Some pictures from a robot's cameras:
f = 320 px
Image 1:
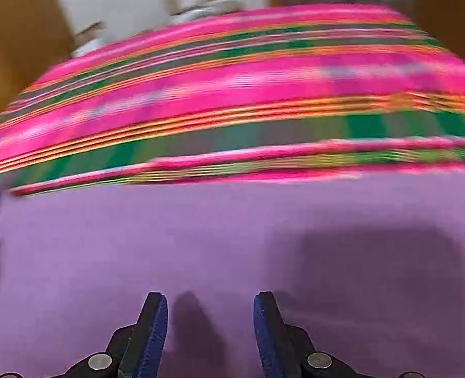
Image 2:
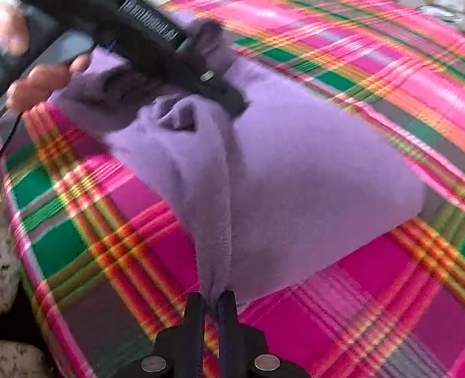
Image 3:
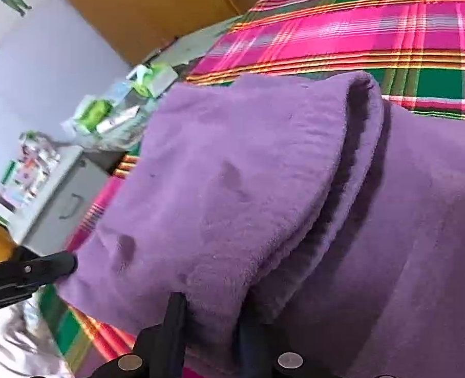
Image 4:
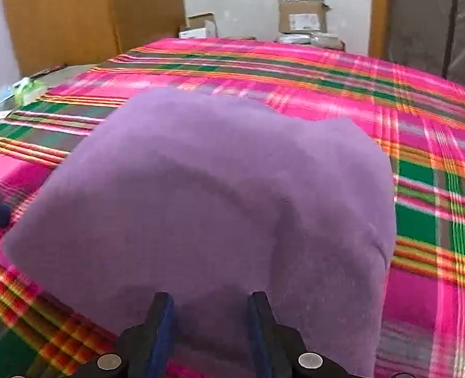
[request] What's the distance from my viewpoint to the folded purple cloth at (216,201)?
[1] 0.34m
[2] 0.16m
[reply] 2
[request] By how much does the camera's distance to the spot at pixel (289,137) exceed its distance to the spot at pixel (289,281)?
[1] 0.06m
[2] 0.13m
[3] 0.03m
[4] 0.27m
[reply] 1
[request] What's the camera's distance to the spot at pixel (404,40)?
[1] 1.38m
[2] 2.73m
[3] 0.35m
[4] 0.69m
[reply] 1
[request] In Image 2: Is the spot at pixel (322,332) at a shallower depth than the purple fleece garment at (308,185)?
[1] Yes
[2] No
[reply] 1
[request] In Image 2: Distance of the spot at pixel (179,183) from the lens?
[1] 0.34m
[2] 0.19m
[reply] 2
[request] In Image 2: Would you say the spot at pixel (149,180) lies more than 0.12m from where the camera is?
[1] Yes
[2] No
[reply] 1
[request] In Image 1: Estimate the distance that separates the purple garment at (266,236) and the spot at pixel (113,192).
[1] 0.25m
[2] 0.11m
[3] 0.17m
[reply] 2
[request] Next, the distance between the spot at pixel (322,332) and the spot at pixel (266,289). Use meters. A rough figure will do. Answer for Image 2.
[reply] 0.04m
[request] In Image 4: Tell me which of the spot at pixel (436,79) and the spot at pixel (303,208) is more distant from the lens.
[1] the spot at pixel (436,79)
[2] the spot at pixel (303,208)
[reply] 1
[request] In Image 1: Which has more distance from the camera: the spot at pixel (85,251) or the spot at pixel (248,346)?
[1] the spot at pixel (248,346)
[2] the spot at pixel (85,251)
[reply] 2
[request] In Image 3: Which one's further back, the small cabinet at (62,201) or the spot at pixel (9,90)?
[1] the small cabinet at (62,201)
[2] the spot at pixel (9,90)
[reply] 2
